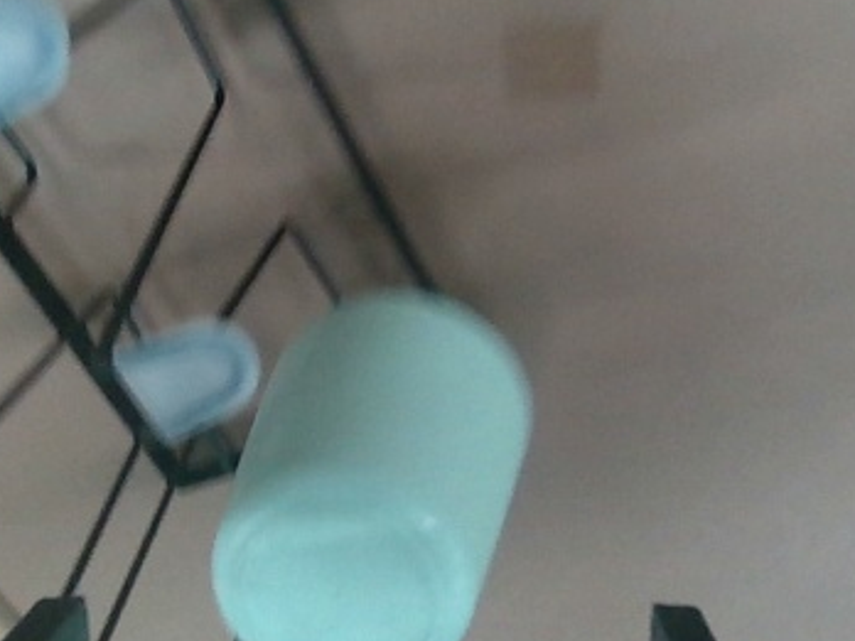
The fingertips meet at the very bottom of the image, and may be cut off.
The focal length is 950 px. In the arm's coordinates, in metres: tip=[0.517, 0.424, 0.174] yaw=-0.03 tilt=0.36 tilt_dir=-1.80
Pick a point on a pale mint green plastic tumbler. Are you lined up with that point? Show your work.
Pale mint green plastic tumbler: at (389, 440)
Going straight down, the gripper lands at: (419, 358)
Error right in the picture ≈ -0.005 m
Error up in the picture ≈ -0.005 m
Picture right, in the arm's axes = (cos(yaw), sin(yaw)) = (cos(-0.03), sin(-0.03)) = (1.000, -0.030)
Picture up, in the arm's axes = (-sin(yaw), cos(yaw)) = (0.030, 1.000)
Move = error right × picture right + error up × picture up = -0.005 × (1.000, -0.030) + (-0.005) × (0.030, 1.000) = (-0.005, -0.005) m
New position = tip + move = (0.517, 0.424) + (-0.005, -0.005) = (0.512, 0.419) m
Length of the move = √((-0.005)² + (-0.005)²) = 0.007 m
Lined up (within 0.02 m)? 0.007 < 0.02, so yes
